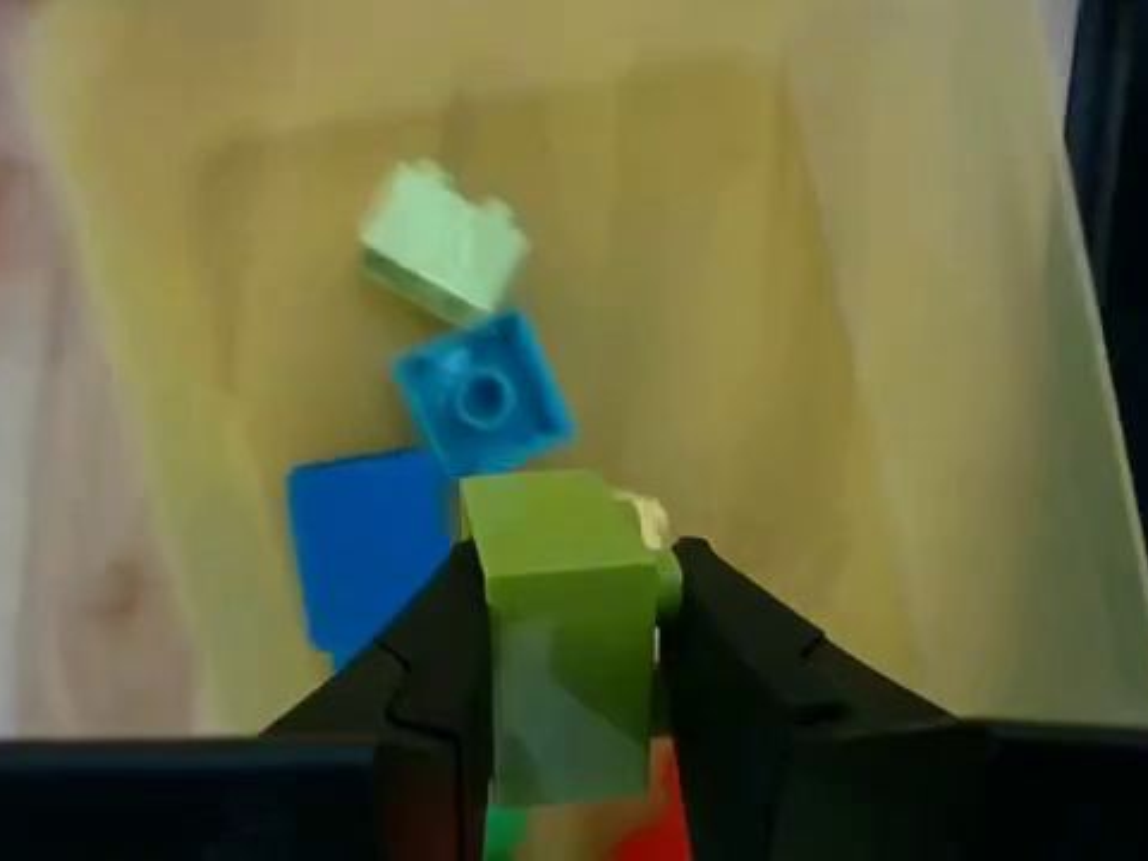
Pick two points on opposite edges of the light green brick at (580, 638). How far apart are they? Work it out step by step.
Actual span: about 4.2 cm
Edges: (564, 471), (597, 802)
Apparent span = sqrt((597 - 564)^2 + (802 - 471)^2) = 333 px
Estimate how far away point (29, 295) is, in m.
0.177
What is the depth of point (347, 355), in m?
0.192
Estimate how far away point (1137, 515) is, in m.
0.241
